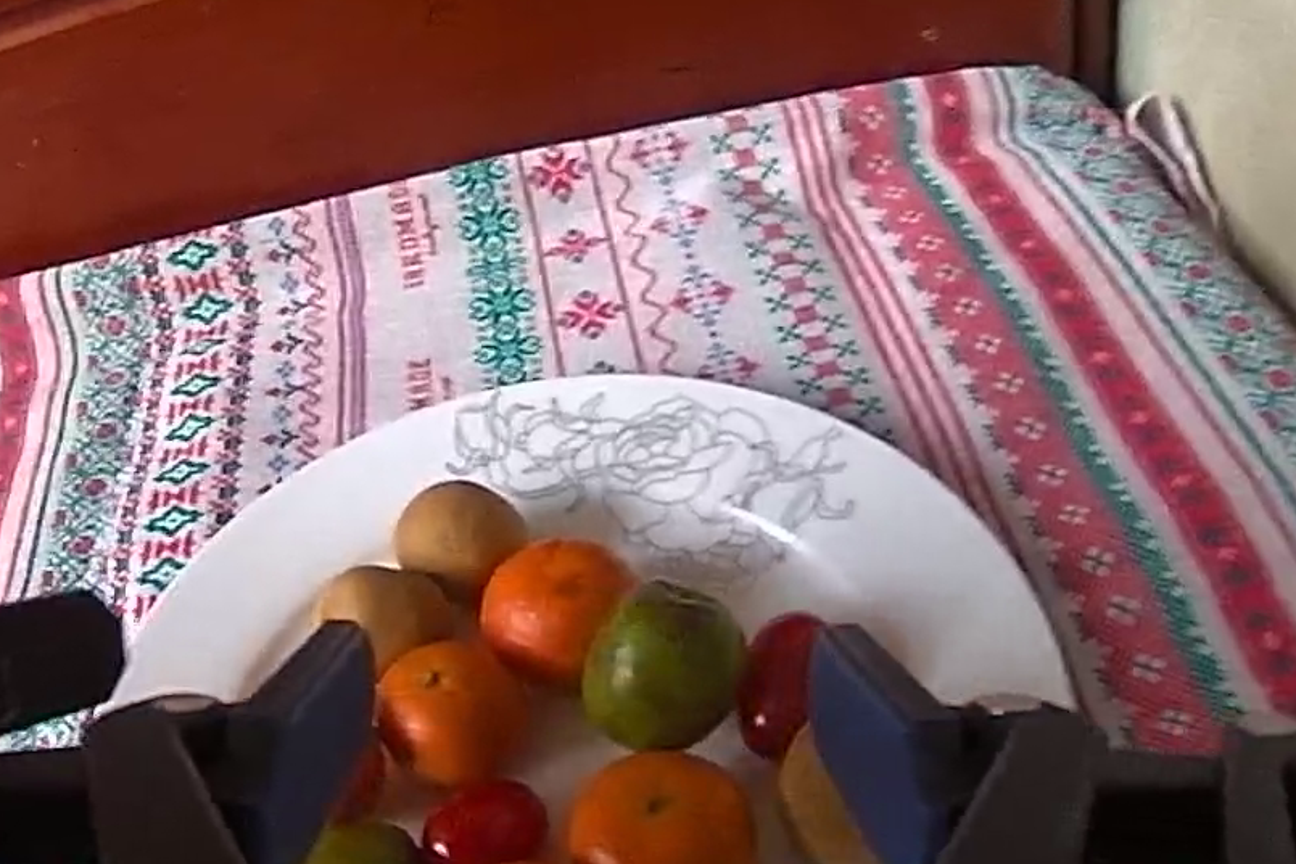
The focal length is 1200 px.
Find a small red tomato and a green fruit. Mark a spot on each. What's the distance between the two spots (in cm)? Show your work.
Small red tomato: at (483, 827), depth ~ 20.8 cm
Green fruit: at (670, 652), depth ~ 21.9 cm
Gap across the image ~ 4.7 cm
Depth gap = 21.9 - 20.8 = 1.1 cm
Distance = sqrt(gap across the image**2 + depth gap**2) = sqrt(4.7**2 + 1.1**2) = 4.8 cm
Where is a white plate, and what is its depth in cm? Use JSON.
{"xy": [760, 501], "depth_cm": 27.2}
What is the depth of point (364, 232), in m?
0.372
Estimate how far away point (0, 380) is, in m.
0.369
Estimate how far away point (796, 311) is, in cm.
33.1
